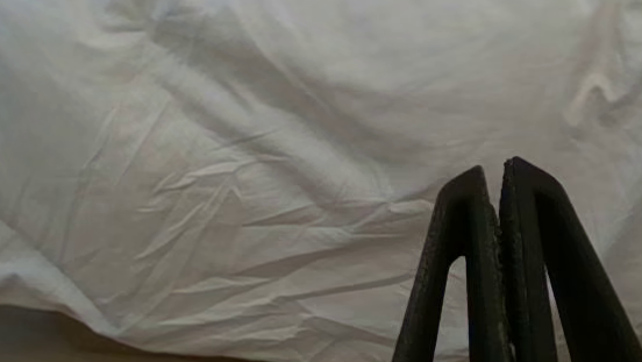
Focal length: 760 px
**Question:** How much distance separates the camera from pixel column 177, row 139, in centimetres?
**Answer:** 55.9 centimetres

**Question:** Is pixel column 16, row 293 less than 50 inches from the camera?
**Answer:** yes

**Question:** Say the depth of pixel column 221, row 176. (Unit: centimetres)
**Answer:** 55.8 centimetres

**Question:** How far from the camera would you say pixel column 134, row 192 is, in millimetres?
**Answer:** 572 millimetres

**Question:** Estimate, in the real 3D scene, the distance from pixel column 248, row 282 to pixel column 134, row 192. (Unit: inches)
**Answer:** 4.1 inches

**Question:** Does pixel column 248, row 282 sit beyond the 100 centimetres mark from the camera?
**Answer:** no

